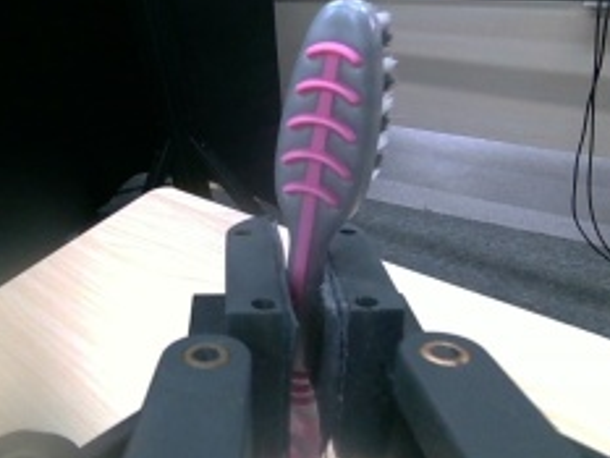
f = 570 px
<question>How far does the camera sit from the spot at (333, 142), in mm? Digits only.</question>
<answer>84</answer>
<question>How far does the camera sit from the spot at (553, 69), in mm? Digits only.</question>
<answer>1361</answer>
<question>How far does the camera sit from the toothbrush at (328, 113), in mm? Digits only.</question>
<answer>83</answer>
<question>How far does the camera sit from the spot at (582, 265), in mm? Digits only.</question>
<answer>1486</answer>
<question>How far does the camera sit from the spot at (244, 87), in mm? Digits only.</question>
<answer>1440</answer>
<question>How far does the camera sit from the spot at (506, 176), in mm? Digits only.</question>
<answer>1708</answer>
